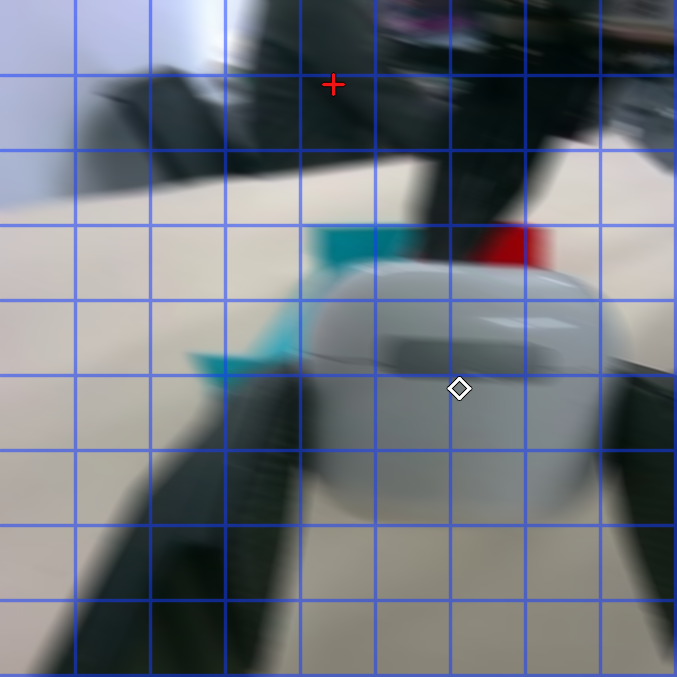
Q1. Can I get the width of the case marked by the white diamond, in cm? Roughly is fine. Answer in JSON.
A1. {"answer_cm": 5}

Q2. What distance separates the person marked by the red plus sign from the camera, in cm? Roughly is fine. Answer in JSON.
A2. {"answer_cm": 90}

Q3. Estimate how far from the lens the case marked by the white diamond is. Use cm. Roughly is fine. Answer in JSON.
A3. {"answer_cm": 9}

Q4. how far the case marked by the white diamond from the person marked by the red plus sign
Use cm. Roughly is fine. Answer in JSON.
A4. {"answer_cm": 93}

